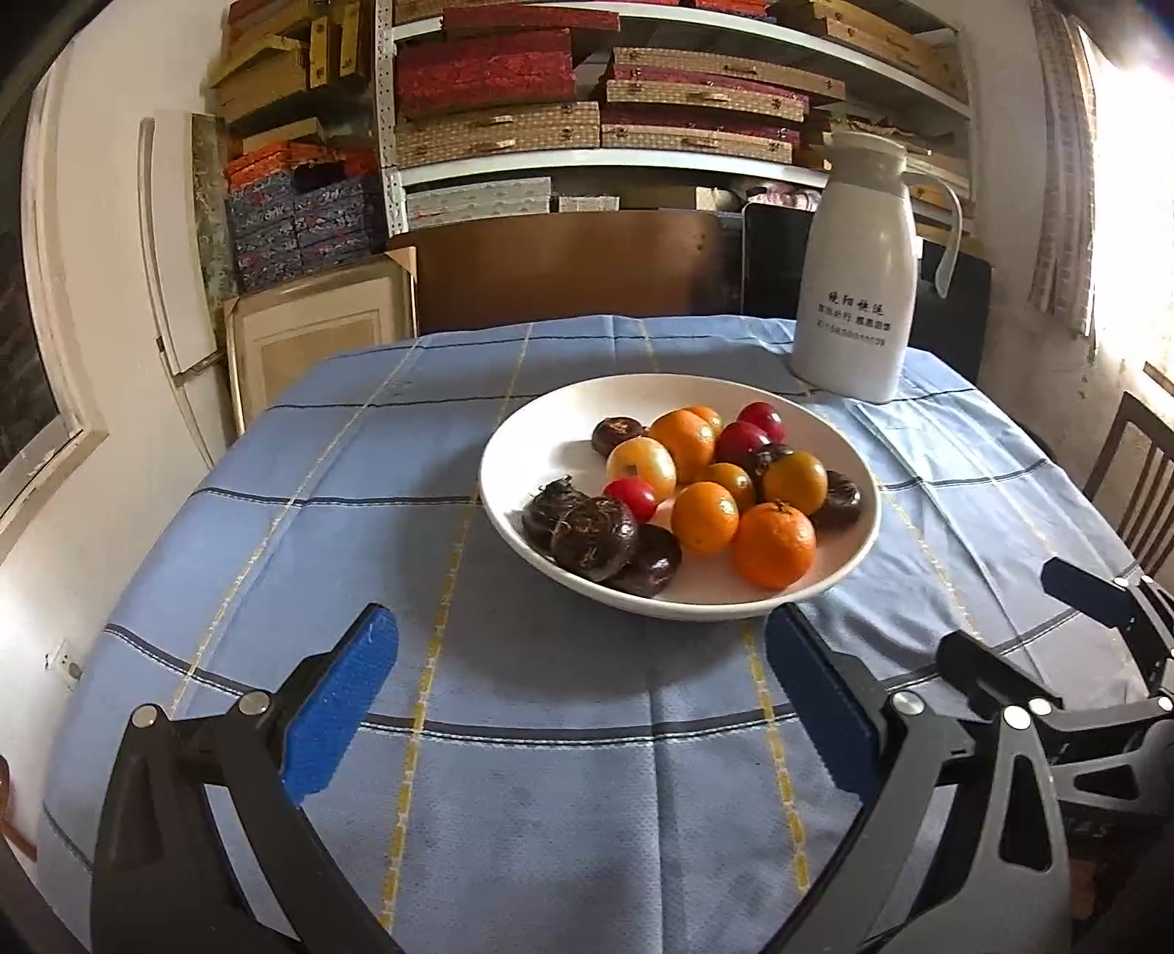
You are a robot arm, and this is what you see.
The breadth of the dark brown chestnut-like fruit @ (593, 541) is about 3.7 cm.
Measured from the camera, the farther of the cloth @ (605, 787) and the white plate is the white plate.
The photo places the dark brown chestnut-like fruit @ (593, 541) at a depth of 20.2 cm.
